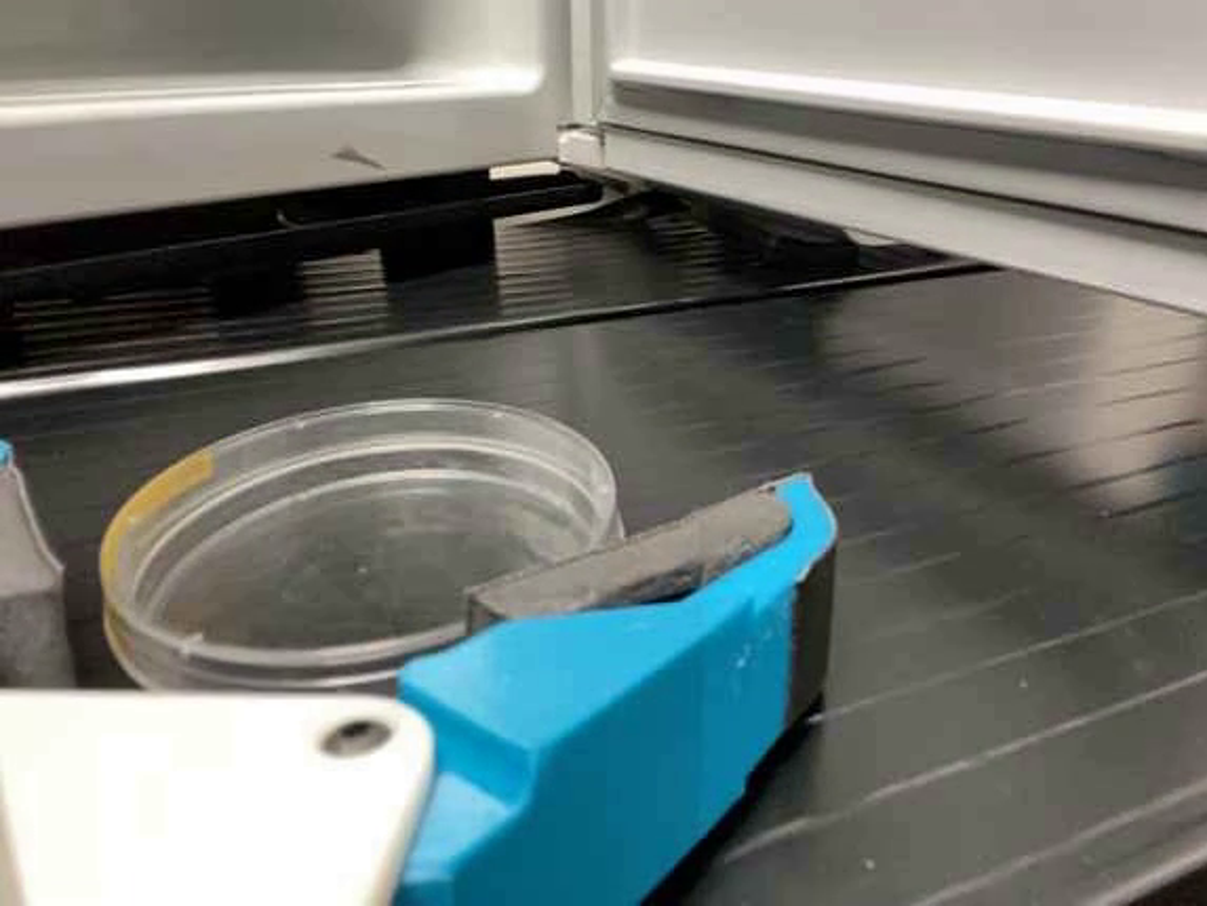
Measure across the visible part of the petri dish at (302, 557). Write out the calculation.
Actual size: about 9.1 cm
Opposite edges: (104, 585), (619, 511)
Size in pixels = sqrt((619 - 104)^2 + (585 - 511)^2) = 520 px
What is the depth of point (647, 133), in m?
0.400
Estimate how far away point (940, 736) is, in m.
0.152
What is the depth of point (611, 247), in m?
0.450
